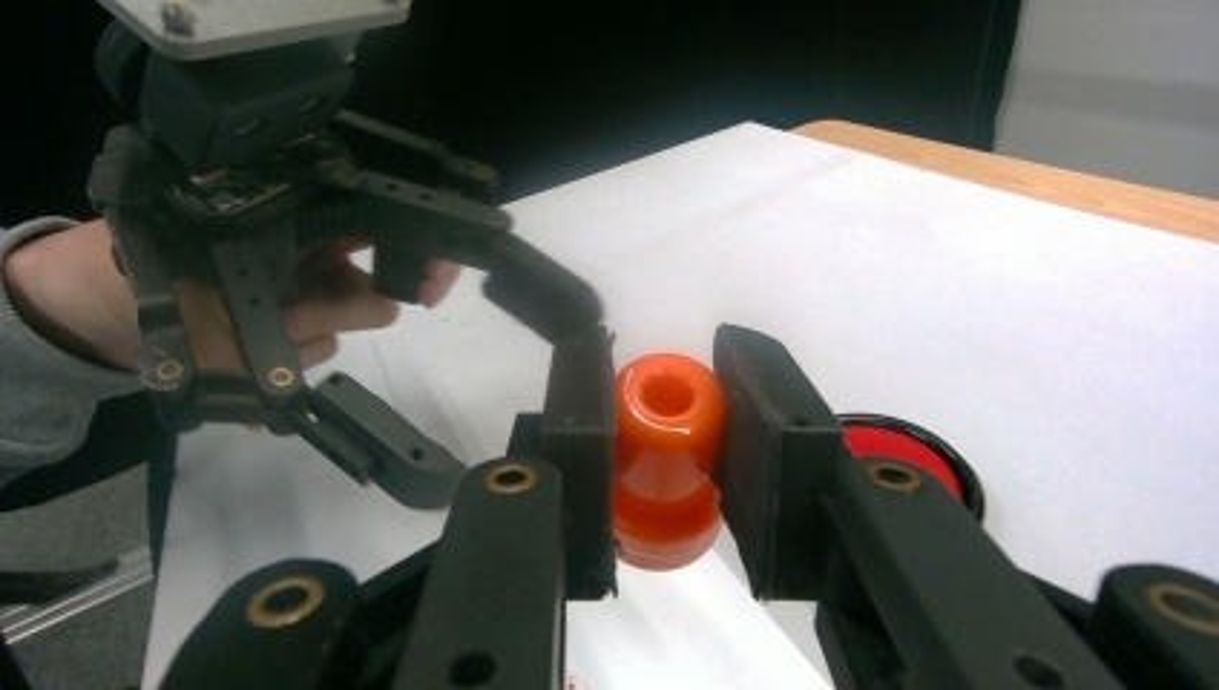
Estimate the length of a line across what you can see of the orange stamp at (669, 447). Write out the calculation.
True size ≈ 3.3 cm
Edges: (667, 568), (672, 355)
Size in pixels = √((672 − 667)² + (568 − 355)²) = 213 px
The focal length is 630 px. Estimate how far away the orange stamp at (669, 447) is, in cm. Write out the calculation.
Distance from the camera = focal length × true size ÷ size in pixels = 630 × 3.3 ÷ 213 = 9.8 cm
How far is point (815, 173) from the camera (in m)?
0.470
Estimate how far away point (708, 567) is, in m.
0.209
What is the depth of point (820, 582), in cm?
7.7
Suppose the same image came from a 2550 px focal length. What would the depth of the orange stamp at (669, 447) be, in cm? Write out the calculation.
Distance from the camera = focal length × true size ÷ size in pixels = 2550 × 3.3 ÷ 213 = 39.5 cm
